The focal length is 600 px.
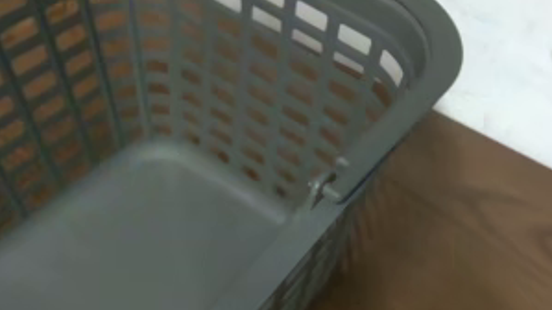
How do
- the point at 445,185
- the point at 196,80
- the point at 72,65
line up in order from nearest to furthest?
the point at 72,65, the point at 196,80, the point at 445,185

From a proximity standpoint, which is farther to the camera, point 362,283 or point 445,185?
point 445,185

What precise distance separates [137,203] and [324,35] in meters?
0.251

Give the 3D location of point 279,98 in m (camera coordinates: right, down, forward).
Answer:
(0.005, -0.044, 0.490)

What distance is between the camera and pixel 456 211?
614 mm

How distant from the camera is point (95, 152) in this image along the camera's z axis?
57.6cm

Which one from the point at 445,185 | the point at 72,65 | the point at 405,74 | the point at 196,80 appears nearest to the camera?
the point at 405,74

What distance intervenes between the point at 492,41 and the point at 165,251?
1.277 ft

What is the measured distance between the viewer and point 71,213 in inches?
22.21

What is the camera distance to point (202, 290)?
523 mm

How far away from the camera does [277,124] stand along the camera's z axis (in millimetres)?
511

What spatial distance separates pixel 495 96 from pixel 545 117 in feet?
0.198

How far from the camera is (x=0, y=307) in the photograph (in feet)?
1.670

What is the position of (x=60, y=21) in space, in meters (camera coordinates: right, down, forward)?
(-0.151, -0.095, 0.484)

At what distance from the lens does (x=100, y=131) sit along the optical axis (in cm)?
57.3

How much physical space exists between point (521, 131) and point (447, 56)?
371mm

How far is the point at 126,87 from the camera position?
56.6 cm

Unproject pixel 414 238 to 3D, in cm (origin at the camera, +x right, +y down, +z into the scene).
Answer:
(13.9, 8.4, 58.8)

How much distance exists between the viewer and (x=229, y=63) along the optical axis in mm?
503

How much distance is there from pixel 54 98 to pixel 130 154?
0.098m

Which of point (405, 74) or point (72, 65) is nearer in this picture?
point (405, 74)

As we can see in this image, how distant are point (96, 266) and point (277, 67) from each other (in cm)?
22.8
